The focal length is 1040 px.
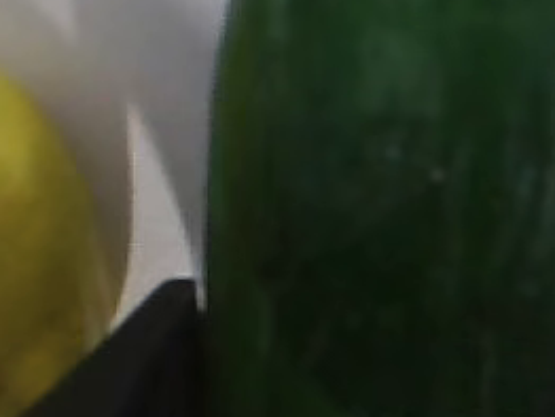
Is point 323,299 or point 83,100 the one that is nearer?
point 323,299

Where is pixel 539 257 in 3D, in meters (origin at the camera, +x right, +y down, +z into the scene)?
(0.022, 0.004, 0.086)

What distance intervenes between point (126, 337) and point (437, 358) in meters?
0.03

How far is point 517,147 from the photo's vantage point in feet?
0.27

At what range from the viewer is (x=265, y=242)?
0.294ft

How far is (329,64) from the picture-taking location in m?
0.08

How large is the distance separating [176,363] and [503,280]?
1.37 inches

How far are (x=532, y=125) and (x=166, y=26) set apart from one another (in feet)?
0.18

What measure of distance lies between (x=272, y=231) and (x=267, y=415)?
1.7 cm

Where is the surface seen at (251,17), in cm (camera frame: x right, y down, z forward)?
(-0.2, -1.6, 8.6)

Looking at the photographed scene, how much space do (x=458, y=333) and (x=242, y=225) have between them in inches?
0.82

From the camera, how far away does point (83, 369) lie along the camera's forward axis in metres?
0.10

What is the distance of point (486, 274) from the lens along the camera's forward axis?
0.280 ft

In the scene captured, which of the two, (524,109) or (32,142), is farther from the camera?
(32,142)

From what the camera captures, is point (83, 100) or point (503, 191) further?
point (83, 100)

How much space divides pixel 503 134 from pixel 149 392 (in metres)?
0.04

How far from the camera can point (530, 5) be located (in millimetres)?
79

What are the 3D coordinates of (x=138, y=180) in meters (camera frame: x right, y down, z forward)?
(-0.017, -0.004, 0.133)

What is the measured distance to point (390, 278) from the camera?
0.09 metres

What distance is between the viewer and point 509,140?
0.08 metres

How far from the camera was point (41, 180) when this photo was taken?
4.31 inches
